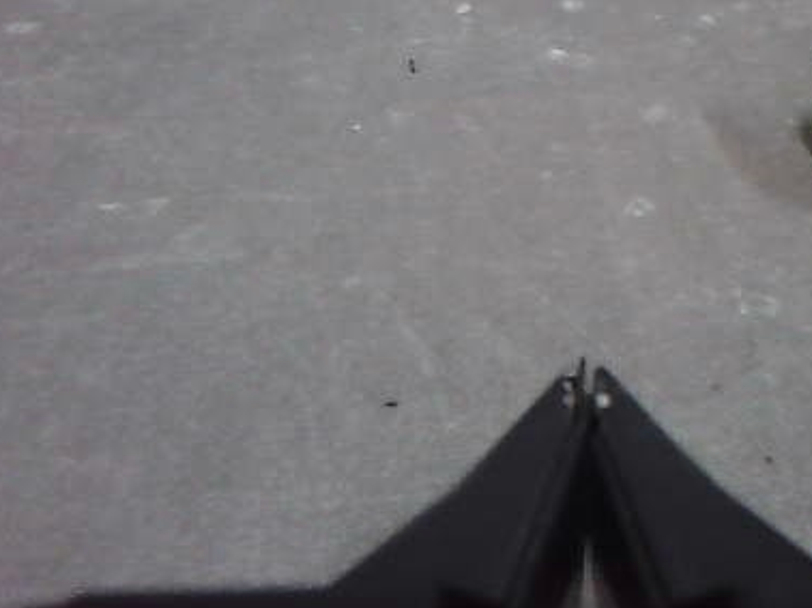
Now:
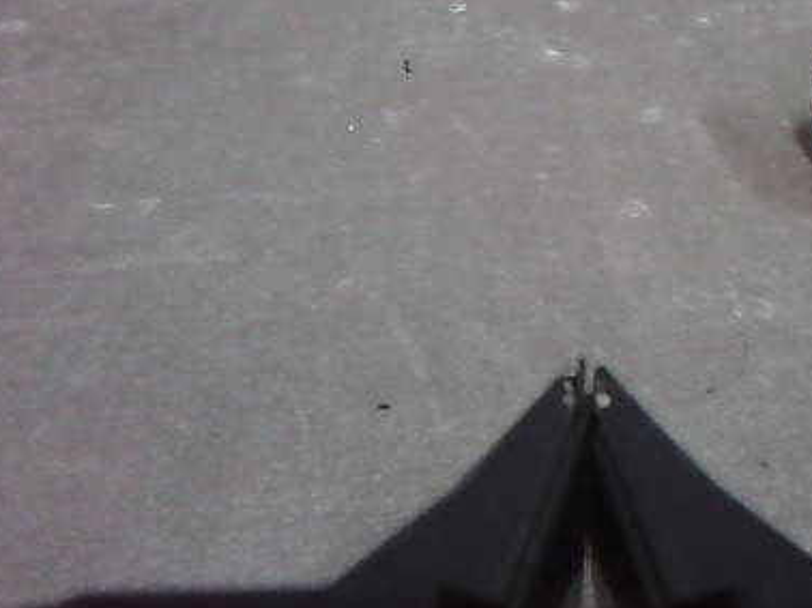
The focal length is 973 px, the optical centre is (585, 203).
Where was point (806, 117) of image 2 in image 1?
[810, 115]
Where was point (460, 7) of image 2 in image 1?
[465, 7]
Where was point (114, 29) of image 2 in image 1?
[121, 30]
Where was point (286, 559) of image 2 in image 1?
[295, 555]
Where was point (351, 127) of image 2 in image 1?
[356, 127]
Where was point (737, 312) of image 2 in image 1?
[742, 309]
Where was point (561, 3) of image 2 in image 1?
[565, 2]
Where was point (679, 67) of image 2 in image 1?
[683, 66]
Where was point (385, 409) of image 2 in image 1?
[392, 406]
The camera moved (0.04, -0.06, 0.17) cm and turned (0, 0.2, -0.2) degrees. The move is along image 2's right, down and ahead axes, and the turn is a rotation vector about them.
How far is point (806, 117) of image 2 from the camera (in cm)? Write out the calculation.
In image 1: (810, 115)
Lens distortion: small
Corrected for the turn = (810, 115) rotated by (0, -0.2, 0.2) degrees = (807, 116)
Parallax in x = 807 - 806 = 1 px, too small to triangulate
Depth: about 46.0 cm
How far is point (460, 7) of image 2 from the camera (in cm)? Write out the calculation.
In image 1: (465, 7)
Lens distortion: small
Corrected for the turn = (465, 7) rotated by (0, -0.2, 0.2) degrees = (462, 6)
Parallax in x = 462 - 460 = 2 px, too small to triangulate
Depth: about 56.0 cm
